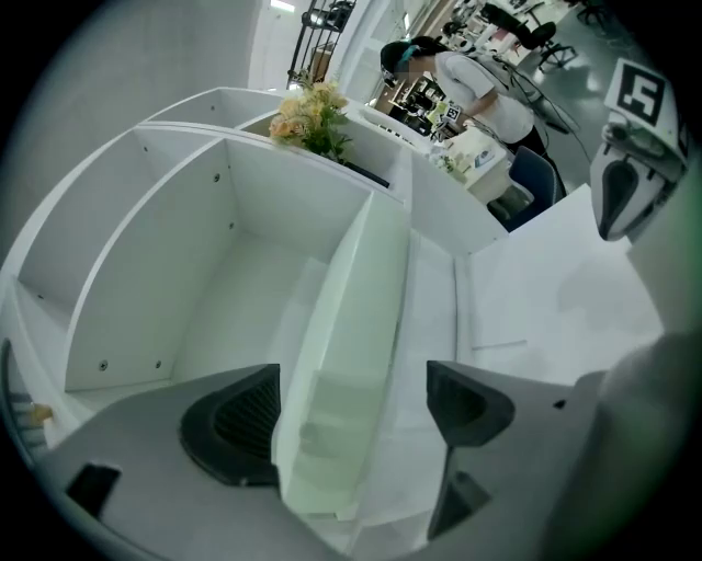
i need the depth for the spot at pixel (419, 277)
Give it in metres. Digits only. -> 0.552
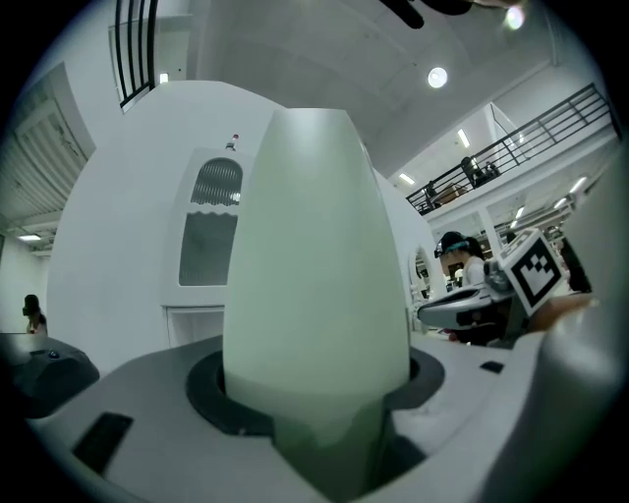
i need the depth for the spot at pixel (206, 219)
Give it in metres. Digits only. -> 0.434
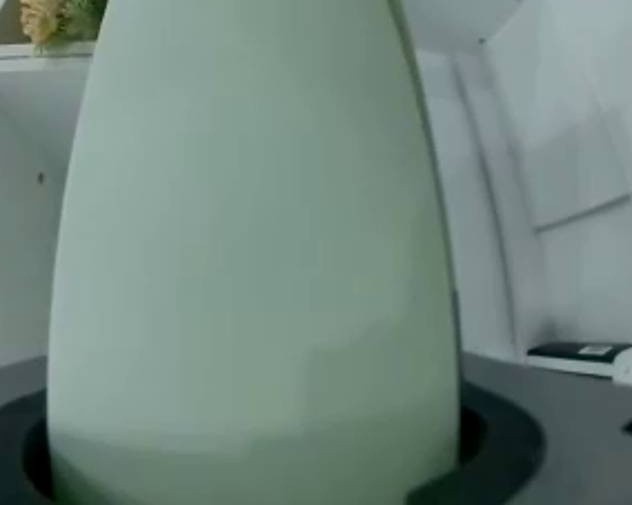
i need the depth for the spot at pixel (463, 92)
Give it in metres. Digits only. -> 0.645
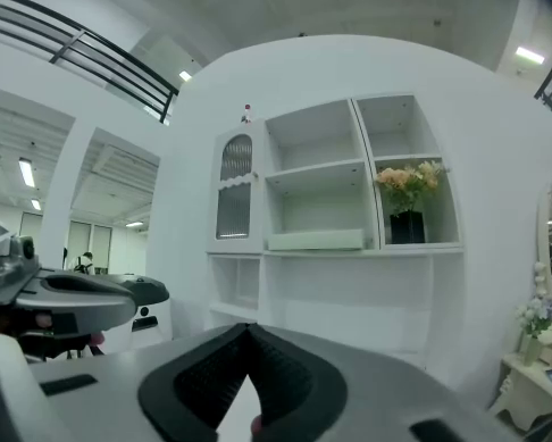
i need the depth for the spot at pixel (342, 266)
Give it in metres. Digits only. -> 0.760
